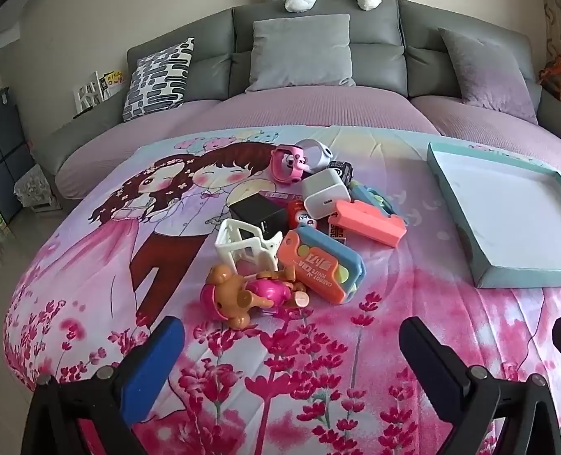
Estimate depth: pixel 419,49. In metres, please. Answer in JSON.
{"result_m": 0.77}
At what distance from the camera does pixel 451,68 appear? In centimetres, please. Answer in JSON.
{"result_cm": 70}
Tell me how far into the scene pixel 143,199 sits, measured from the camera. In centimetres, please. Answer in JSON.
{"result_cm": 34}
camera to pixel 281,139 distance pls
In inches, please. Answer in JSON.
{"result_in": 17}
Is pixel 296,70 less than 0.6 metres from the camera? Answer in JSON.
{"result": false}
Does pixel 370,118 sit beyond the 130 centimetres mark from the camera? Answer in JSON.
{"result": false}
